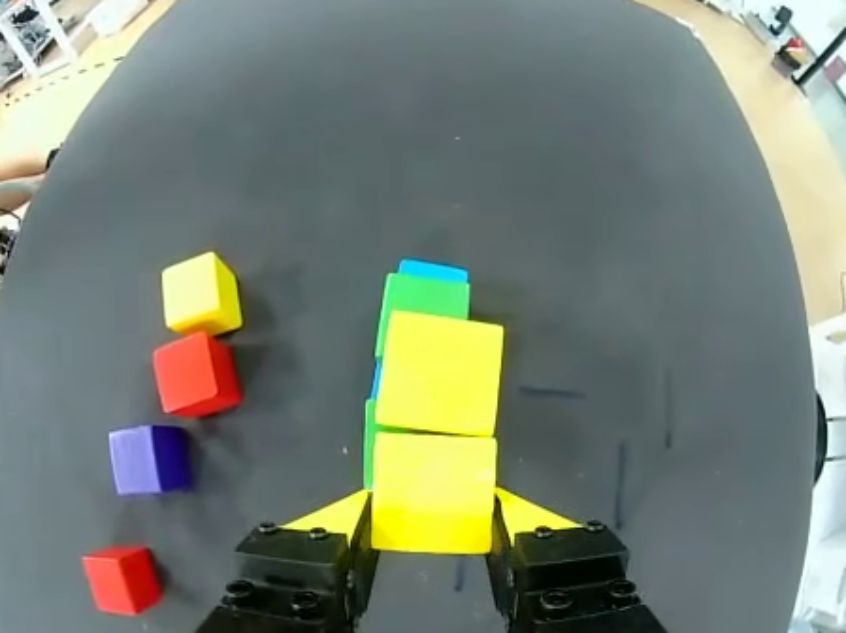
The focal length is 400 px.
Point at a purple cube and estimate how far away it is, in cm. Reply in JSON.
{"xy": [151, 456], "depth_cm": 13.4}
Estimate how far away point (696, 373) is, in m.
0.208
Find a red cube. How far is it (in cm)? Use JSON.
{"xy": [196, 372], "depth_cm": 14.6}
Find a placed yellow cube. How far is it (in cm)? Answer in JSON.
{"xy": [439, 387], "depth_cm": 9.8}
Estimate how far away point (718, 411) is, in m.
0.205
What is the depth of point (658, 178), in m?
0.240
